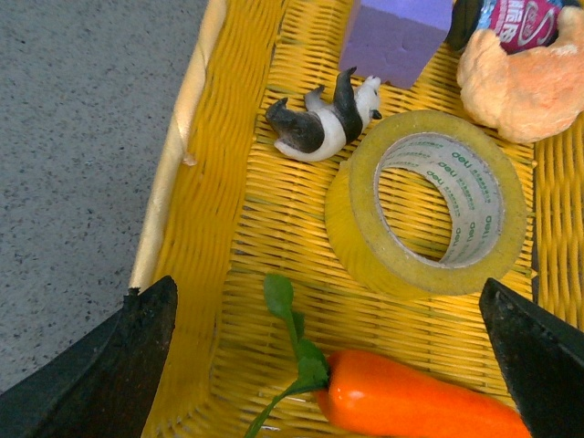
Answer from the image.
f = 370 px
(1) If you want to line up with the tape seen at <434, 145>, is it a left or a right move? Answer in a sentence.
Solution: Relative to the gripper, the tape seen at <434, 145> is on the right.
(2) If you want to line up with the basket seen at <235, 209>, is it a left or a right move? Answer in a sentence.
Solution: Relative to the gripper, the basket seen at <235, 209> is on the left.
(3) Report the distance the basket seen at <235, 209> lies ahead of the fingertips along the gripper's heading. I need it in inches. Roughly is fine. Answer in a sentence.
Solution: Along the tool axis, the basket seen at <235, 209> sits beyond the tool tip by 5 in.
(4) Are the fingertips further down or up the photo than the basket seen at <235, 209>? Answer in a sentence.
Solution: The fingertips are further down in the photo.
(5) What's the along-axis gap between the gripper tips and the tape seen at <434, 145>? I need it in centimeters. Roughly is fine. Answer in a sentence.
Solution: The fingertips would draw even with the tape seen at <434, 145> after a forward move of 14 cm.
